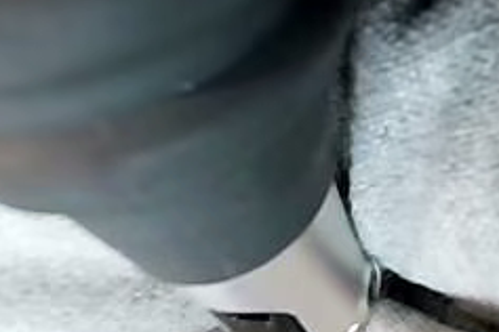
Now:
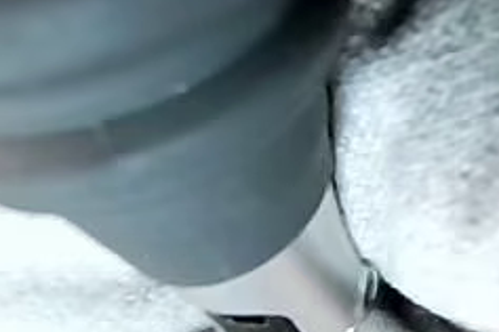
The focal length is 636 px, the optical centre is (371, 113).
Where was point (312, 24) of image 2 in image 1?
on the gripper
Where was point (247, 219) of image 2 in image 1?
moved
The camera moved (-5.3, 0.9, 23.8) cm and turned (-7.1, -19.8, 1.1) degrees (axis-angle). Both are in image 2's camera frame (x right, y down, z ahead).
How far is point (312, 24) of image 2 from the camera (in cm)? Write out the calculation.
Match in image 1: it moves with the camera, so can't triangulate
Depth by eye ≈ 7.0 cm
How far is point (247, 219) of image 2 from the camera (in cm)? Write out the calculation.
Match in image 1: it moved, so can't triangulate
Depth by eye ≈ 7.6 cm
